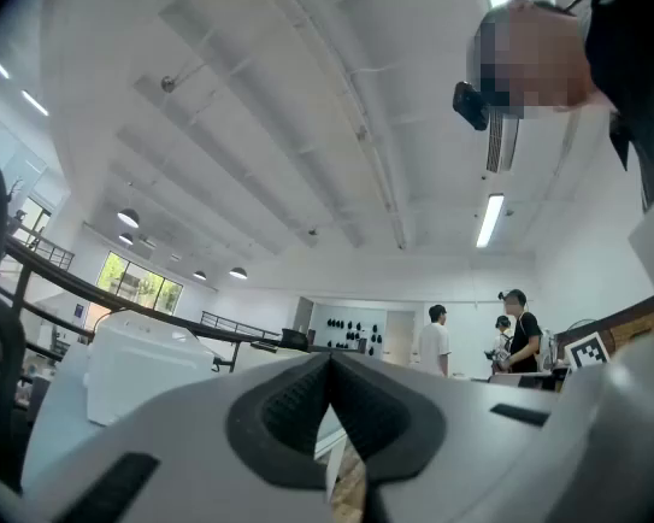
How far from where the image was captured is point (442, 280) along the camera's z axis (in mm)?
3418

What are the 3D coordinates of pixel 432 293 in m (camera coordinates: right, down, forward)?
(2.197, 0.656, 3.412)

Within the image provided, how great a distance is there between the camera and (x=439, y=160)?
211.4 centimetres

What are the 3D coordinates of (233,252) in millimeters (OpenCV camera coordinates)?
(-3367, -335, 6068)

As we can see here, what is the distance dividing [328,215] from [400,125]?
7.863 ft

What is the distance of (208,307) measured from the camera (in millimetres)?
6909

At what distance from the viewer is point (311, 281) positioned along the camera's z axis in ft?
16.608

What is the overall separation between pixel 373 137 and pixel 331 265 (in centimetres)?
346.0

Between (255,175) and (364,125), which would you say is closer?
(364,125)

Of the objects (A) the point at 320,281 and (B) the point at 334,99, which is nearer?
(B) the point at 334,99

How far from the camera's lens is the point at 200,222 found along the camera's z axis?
15.924ft

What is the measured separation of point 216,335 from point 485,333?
4192mm

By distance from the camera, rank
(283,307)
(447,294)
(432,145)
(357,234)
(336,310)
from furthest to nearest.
(336,310) > (283,307) > (357,234) > (447,294) > (432,145)

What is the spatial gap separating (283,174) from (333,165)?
1.001 m

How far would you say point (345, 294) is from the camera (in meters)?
4.403

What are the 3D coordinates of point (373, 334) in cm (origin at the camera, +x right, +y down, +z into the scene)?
(147.7, 229.0, 534.6)

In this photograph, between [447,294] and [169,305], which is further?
[169,305]

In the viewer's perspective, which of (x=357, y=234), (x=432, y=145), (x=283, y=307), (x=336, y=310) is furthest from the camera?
(x=336, y=310)

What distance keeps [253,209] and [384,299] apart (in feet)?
12.527

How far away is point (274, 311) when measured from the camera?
17.608 feet

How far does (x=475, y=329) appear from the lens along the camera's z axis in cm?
278.6

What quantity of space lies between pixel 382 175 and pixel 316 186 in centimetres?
123.2

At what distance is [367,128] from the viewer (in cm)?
180.3
